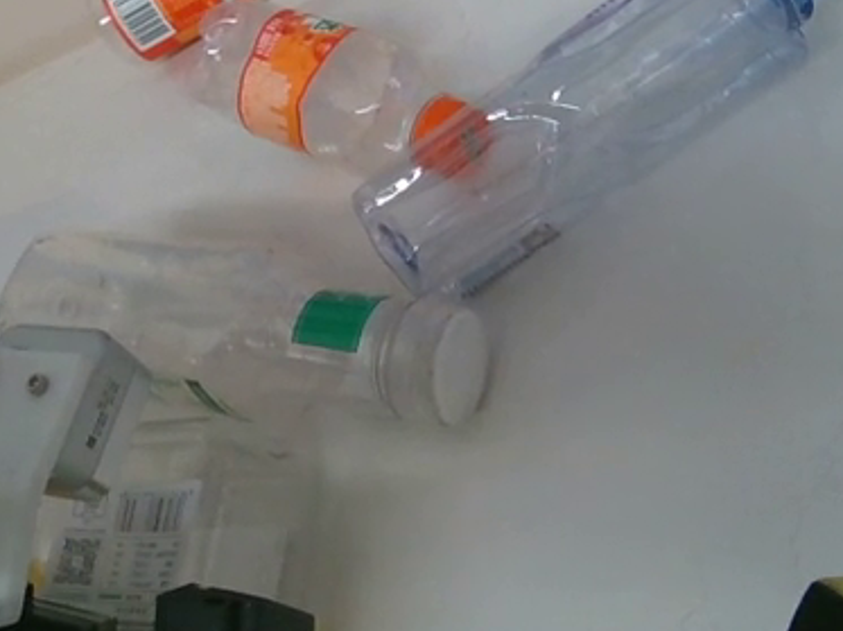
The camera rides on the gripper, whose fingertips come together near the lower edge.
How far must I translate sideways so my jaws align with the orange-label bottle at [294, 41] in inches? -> 0.9 left
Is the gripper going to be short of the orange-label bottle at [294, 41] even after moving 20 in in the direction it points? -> No
